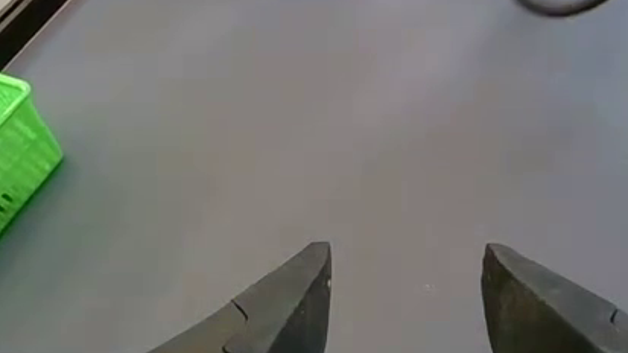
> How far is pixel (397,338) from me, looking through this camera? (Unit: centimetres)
About 22.7 centimetres.
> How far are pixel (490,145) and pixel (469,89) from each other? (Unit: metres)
About 0.043 metres.
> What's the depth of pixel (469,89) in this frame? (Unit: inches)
About 11.6 inches.
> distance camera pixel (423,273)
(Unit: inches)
About 9.5 inches.
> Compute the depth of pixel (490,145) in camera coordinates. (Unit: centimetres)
About 27.1 centimetres.
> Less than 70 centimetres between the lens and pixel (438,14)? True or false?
True.
